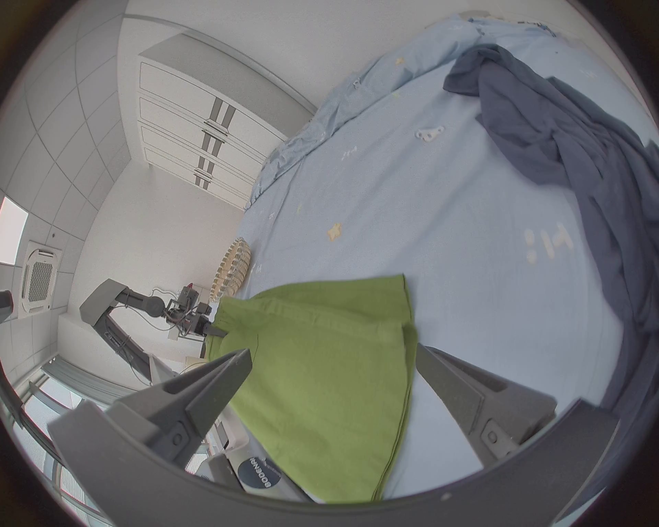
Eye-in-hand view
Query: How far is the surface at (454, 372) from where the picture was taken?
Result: about 5.5 centimeters
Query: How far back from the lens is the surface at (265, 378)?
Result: about 27.8 centimeters
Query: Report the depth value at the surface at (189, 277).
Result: about 282.9 centimeters
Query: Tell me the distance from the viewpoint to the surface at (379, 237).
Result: about 24.2 centimeters
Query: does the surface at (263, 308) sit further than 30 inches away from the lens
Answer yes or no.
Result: no
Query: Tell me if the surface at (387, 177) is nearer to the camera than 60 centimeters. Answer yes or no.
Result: yes
